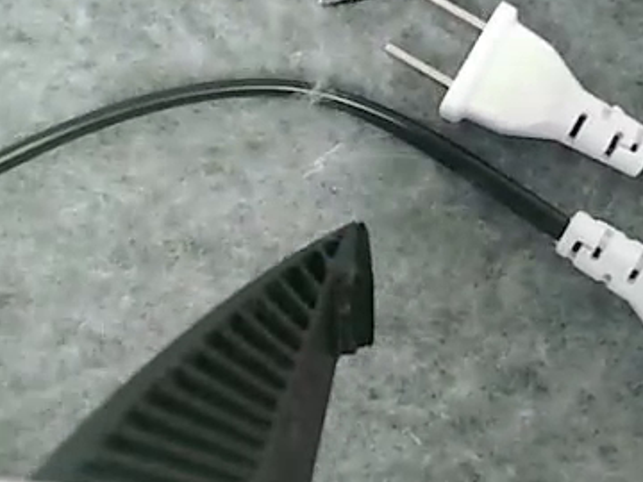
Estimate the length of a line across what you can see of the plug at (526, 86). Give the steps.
True size ≈ 1.9 cm
Edges: (489, 128), (557, 52)
Apparent size = √((557 - 489)² + (128 - 52)²) = 102 px
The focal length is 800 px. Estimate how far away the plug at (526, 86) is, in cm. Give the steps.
Depth = focal length · true size / apparent size = 800 · 1.9 / 102 = 14.9 cm
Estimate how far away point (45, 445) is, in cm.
14.9
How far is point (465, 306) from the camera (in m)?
0.15
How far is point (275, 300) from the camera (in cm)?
10.8
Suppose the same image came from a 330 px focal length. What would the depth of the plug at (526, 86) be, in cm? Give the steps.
Depth = focal length · true size / apparent size = 330 · 1.9 / 102 = 6.1 cm
